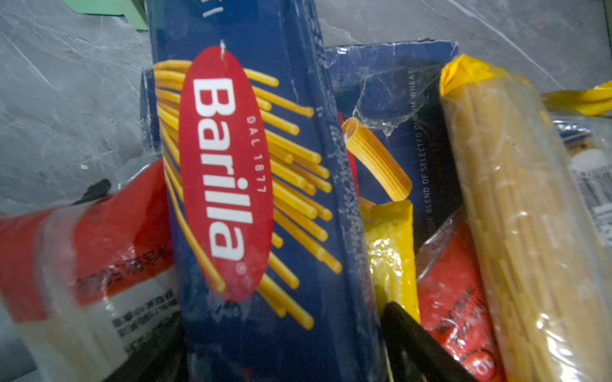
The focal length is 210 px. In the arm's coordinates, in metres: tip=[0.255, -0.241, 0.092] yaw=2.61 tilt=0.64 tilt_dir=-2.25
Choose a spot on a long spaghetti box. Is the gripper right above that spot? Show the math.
Long spaghetti box: pixel (251, 165)
Spot straight below the gripper: (291, 316)
Error right in the picture: about -0.017 m
Error up in the picture: about 0.054 m
Picture right, in the arm's axes = (cos(yaw), sin(yaw)) = (cos(2.61), sin(2.61)) = (-0.862, 0.507)
Picture up, in the arm's axes = (-sin(yaw), cos(yaw)) = (-0.507, -0.862)
Move = error right * picture right + error up * picture up = -0.017 * (-0.862, 0.507) + 0.054 * (-0.507, -0.862) = (-0.013, -0.055) m
New position = tip + move = (0.255, -0.241) + (-0.013, -0.055) = (0.242, -0.296) m
Length of the move = sqrt((-0.013)^2 + (-0.055)^2) = 0.057 m
Lined up (within 0.02 m)? 0.057 >= 0.02, so no
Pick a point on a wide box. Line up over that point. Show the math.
Wide box: pixel (397, 98)
Spot straight below the gripper: (291, 316)
Error right in the picture: about 0.071 m
Error up in the picture: about 0.112 m
Picture right, in the arm's axes = (cos(yaw), sin(yaw)) = (cos(2.61), sin(2.61)) = (-0.862, 0.507)
Picture up, in the arm's axes = (-sin(yaw), cos(yaw)) = (-0.507, -0.862)
Move = error right * picture right + error up * picture up = 0.071 * (-0.862, 0.507) + 0.112 * (-0.507, -0.862) = (-0.118, -0.061) m
New position = tip + move = (0.255, -0.241) + (-0.118, -0.061) = (0.137, -0.302) m
Length of the move = sqrt((-0.118)^2 + (-0.061)^2) = 0.133 m
Lined up already (within 0.02 m)? 0.133 >= 0.02, so no
